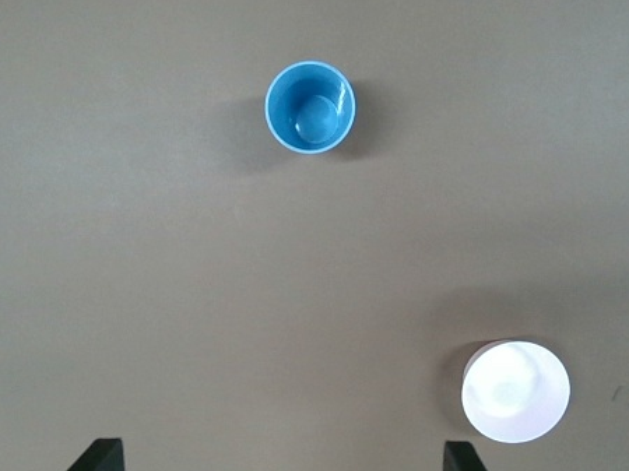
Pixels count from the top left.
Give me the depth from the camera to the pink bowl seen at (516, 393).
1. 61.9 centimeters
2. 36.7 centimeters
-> 1
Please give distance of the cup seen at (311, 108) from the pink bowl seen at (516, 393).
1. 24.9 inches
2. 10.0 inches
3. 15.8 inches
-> 3
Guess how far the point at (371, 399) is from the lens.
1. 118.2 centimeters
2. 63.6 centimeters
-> 2
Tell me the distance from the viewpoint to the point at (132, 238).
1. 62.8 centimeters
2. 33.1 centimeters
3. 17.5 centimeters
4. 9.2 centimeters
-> 1
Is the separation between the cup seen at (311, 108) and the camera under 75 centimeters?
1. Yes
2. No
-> 1
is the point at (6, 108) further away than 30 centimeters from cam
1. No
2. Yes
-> 2
